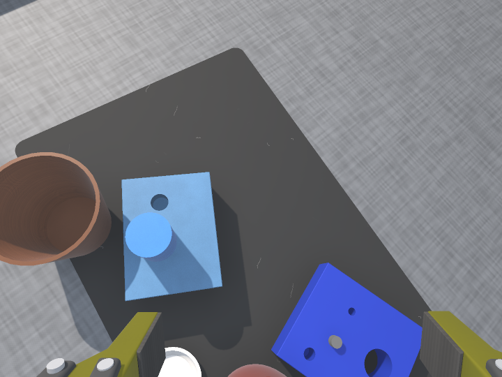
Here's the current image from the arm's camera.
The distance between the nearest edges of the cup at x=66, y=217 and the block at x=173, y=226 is 0.013 m.
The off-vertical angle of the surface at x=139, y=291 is 90°.
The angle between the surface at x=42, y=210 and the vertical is 10°.
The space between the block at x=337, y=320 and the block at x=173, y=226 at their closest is 0.074 m.
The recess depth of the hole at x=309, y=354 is 0.019 m.
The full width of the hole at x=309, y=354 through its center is 0.011 m.
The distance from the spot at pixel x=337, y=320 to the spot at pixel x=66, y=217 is 0.278 m.
